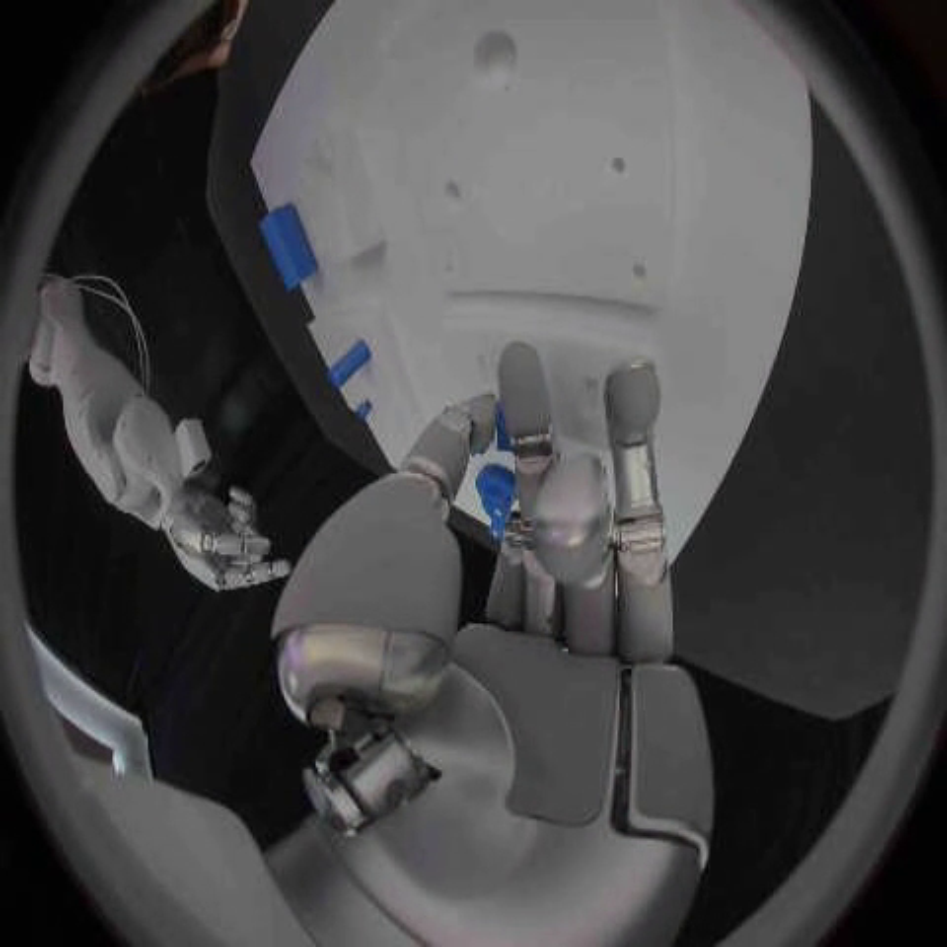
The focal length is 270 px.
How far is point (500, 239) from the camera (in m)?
0.099
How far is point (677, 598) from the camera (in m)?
0.188
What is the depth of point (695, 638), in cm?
19.7
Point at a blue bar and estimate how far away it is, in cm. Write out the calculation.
Pixel: (360, 354)
Opposite edges: (331, 382), (367, 346)
Size in pixels = sqrt((367 - 331)^2 + (382 - 346)^2) = 51 px
Physical size ≈ 3.7 cm
Distance from the camera = focal length * physical size / size in pixels = 270 * 3.7 / 51 = 19.6 cm
